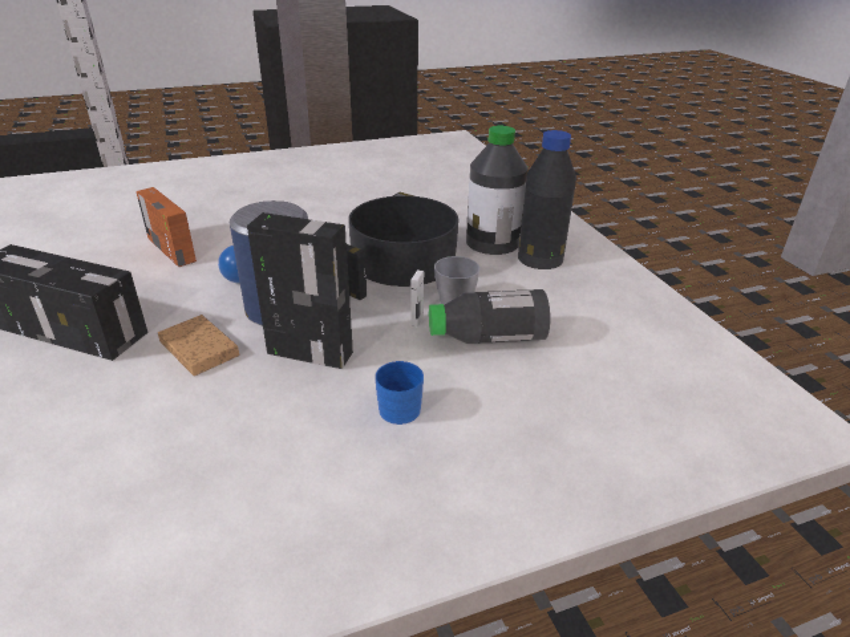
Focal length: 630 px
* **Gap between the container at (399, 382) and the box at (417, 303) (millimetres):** 104
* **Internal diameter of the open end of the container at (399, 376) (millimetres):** 38
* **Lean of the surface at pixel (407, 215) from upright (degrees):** 2
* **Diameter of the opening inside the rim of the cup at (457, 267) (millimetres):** 45
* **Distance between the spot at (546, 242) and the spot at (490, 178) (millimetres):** 97
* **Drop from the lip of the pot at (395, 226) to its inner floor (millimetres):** 51
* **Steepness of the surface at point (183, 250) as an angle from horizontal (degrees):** 90
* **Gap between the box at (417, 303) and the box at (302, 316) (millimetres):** 72
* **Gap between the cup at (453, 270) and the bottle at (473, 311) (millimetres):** 21
